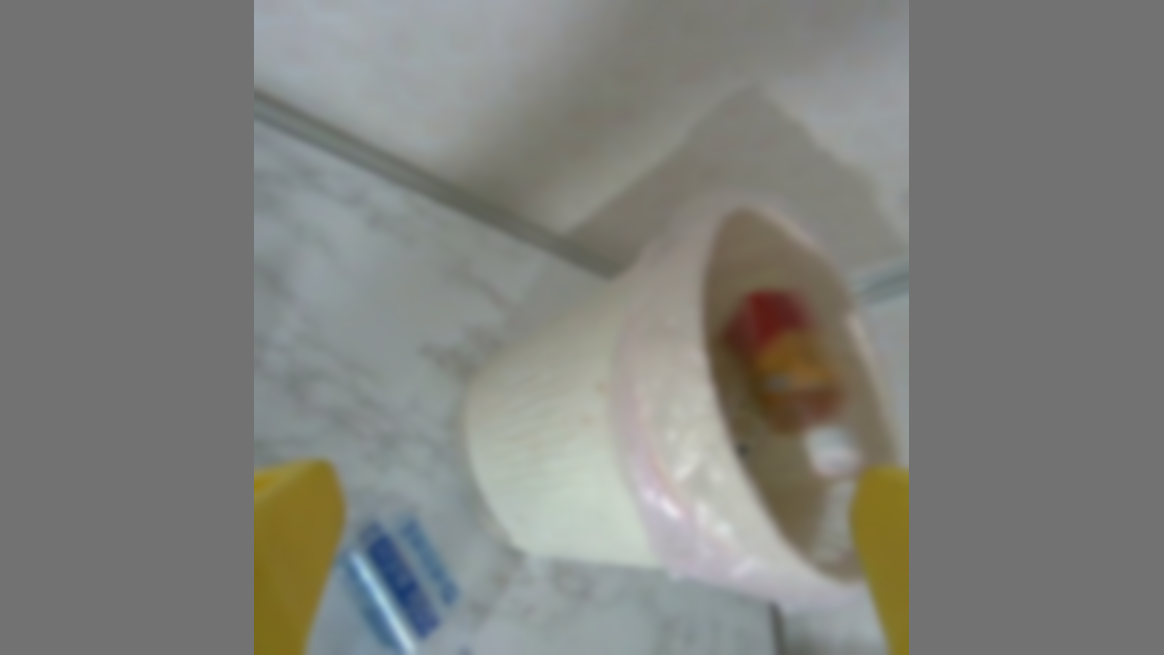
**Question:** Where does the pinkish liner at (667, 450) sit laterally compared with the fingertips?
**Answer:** Something like 38 mm to the right.

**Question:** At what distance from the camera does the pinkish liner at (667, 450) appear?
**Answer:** It's 284 mm away.

